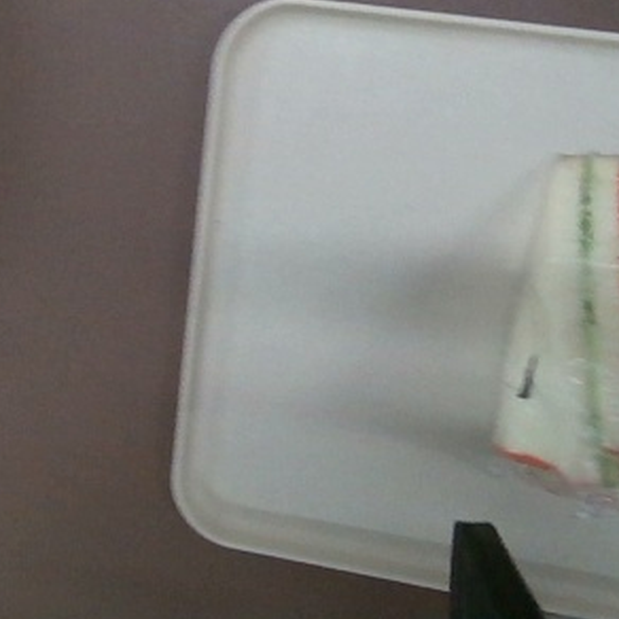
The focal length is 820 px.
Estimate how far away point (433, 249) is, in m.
0.367
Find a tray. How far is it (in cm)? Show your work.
Pixel: (382, 140)
Opposite edges: (554, 609), (618, 36)
Size in pixels = sqrt((618 - 554)^2 + (609 - 36)^2) = 577 px
True size ≈ 26.4 cm
Distance = focal length * true size / size in pixels = 820 * 26.4 / 577 = 37.5 cm
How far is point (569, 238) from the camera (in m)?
0.312
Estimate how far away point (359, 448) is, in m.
0.392
